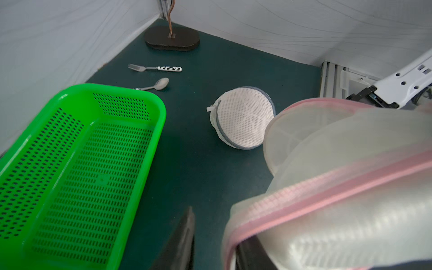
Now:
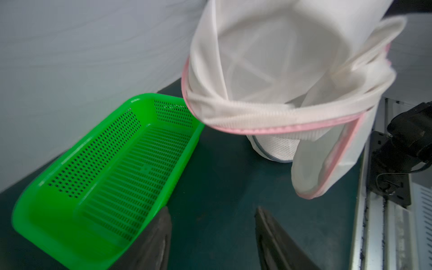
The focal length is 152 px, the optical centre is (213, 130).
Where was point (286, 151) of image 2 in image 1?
[250, 138]
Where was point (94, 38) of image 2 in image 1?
out of view
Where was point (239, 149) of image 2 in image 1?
[206, 138]
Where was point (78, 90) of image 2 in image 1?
out of view
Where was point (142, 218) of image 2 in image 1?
[113, 237]
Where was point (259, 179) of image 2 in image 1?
[227, 168]
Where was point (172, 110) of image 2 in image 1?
[120, 104]
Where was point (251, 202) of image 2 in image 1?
[221, 193]
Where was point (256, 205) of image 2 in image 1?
[226, 195]
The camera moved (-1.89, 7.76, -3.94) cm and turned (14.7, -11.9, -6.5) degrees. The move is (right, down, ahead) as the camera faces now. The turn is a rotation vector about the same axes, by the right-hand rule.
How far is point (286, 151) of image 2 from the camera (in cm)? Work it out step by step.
Match in image 1: (250, 138)
Lens distortion: small
With the camera's turn undone = (250, 138) rotated by (-14.7, 11.9, 6.5) degrees = (285, 188)
Shift in y = 188 − 151 = 37 px
Pixels from centre = 188 − 130 = 58 px
Depth = (focal length × move down − pixels from centre × move ahead) ÷ shift = (152 × 7.76 − 58 × (-3.94)) ÷ 37 = (1179.52 − (-228.52)) ÷ 37 = 1408.04 ÷ 37 = 38.1 cm
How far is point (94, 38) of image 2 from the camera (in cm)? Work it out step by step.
Match in image 1: out of view, so can't triangulate
Estimated depth ≈ 44.4 cm
